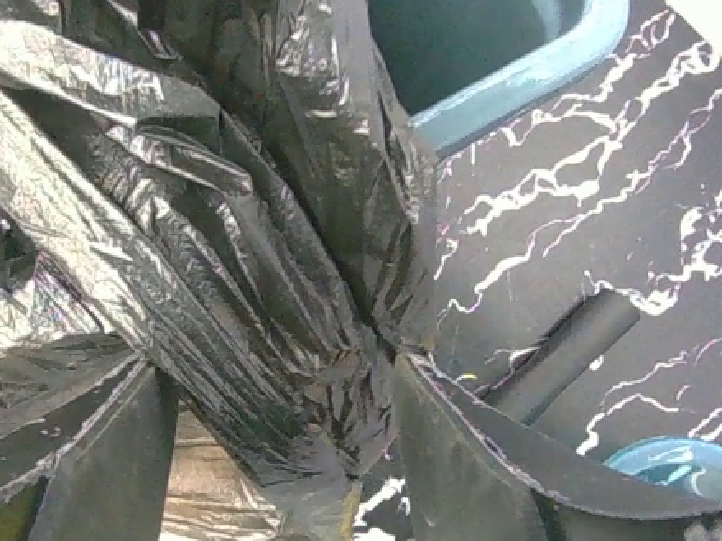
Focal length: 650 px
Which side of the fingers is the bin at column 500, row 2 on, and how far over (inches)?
2.8 inches right
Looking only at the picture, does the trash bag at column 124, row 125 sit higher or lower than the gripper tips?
higher
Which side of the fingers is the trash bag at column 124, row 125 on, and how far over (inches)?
1.1 inches left
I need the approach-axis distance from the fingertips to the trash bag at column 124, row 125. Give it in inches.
0.6 inches
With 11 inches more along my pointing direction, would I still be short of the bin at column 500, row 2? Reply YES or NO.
NO
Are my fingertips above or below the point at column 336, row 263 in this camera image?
below
